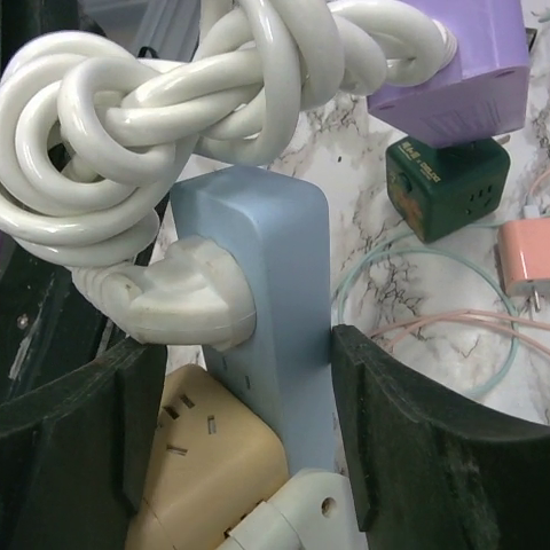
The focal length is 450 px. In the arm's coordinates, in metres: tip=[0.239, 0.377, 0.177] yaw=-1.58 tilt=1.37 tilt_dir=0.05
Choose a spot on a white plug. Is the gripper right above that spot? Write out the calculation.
White plug: pixel (309, 515)
Going straight down, the gripper lands at: (247, 336)
Gap right in the picture ~ 0.018 m
Gap up in the picture ~ -0.053 m
Picture right, in the arm's axes = (cos(yaw), sin(yaw)) = (cos(-1.58), sin(-1.58)) = (-0.009, -1.000)
Picture up, in the arm's axes = (-sin(yaw), cos(yaw)) = (1.000, -0.009)
Move = gap right * picture right + gap up * picture up = 0.018 * (-0.009, -1.000) + (-0.053) * (1.000, -0.009) = (-0.053, -0.018) m
Goal = tip + move = (0.239, 0.377) + (-0.053, -0.018) = (0.186, 0.359) m
Length of the move = sqrt((-0.053)**2 + (-0.018)**2) = 0.056 m
Lined up (within 0.02 m)? 0.056 >= 0.02, so no
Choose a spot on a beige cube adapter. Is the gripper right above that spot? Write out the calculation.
Beige cube adapter: pixel (218, 458)
Going straight down, the gripper lands at: (247, 336)
Gap right in the picture ~ -0.004 m
Gap up in the picture ~ -0.039 m
Picture right, in the arm's axes = (cos(yaw), sin(yaw)) = (cos(-1.58), sin(-1.58)) = (-0.009, -1.000)
Picture up, in the arm's axes = (-sin(yaw), cos(yaw)) = (1.000, -0.009)
Move = gap right * picture right + gap up * picture up = -0.004 * (-0.009, -1.000) + (-0.039) * (1.000, -0.009) = (-0.039, 0.004) m
Goal = tip + move = (0.239, 0.377) + (-0.039, 0.004) = (0.200, 0.381) m
Length of the move = sqrt((-0.039)**2 + 0.004**2) = 0.039 m
Lined up (within 0.02 m)? 0.039 >= 0.02, so no
